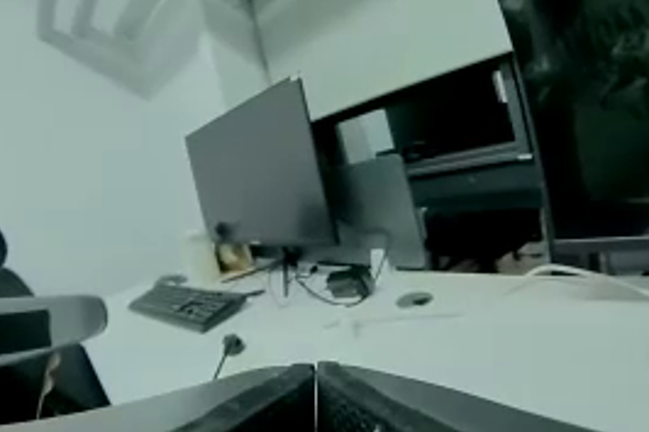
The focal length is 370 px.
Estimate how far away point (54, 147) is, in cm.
147.2
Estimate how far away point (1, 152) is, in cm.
132.2
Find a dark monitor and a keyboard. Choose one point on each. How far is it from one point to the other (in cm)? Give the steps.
Dark monitor: pixel (252, 162), depth ≈ 87.1 cm
Keyboard: pixel (181, 306), depth ≈ 80.9 cm
Gap in the image plane ≈ 37.6 cm
Depth gap = 87.1 − 80.9 = 6.2 cm
Total distance = √(gap in the image plane² + depth gap²) = √(37.6² + 6.2²) = 38.1 cm
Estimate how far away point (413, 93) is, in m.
0.989
